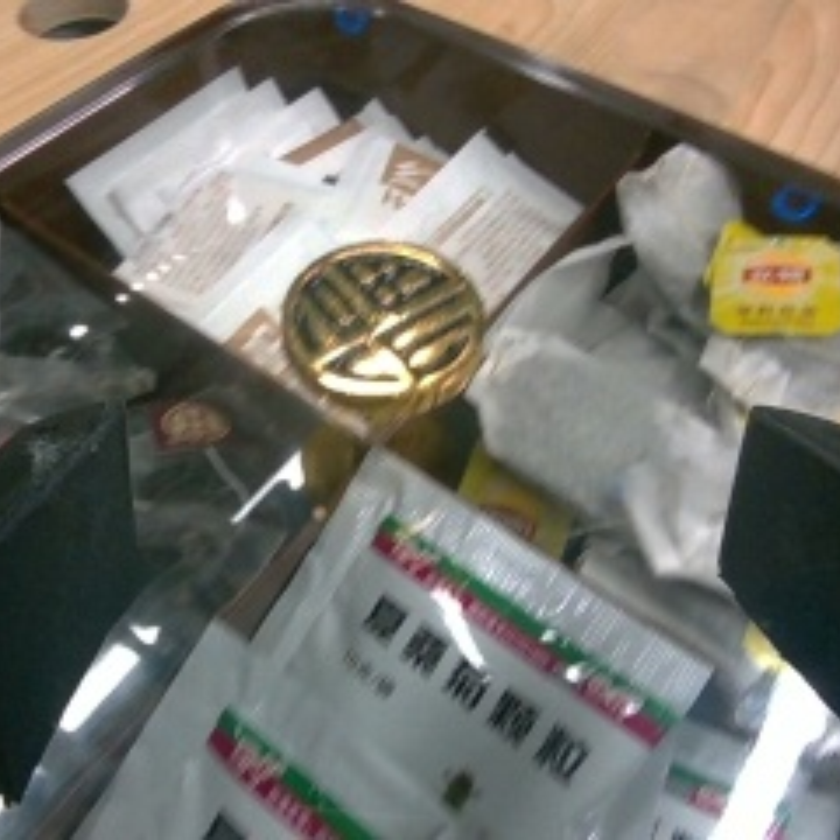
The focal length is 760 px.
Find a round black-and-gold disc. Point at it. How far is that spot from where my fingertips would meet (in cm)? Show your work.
Where the fingertips would meet: at (425, 471), depth ≈ 11.4 cm
Round black-and-gold disc: at (383, 306), depth ≈ 12.2 cm
Ahead = object depth - fingertip depth = 12.2 - 11.4 = 0.8 cm
Right of the fingertips ≈ -0.6 cm
Down from the fingertips ≈ -2.6 cm
Distance = √(ahead² + right² + down²) = √(0.8² + (-0.6)² + (-2.6)²) = 2.8 cm
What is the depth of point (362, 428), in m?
0.156
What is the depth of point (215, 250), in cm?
21.0
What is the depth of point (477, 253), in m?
0.216
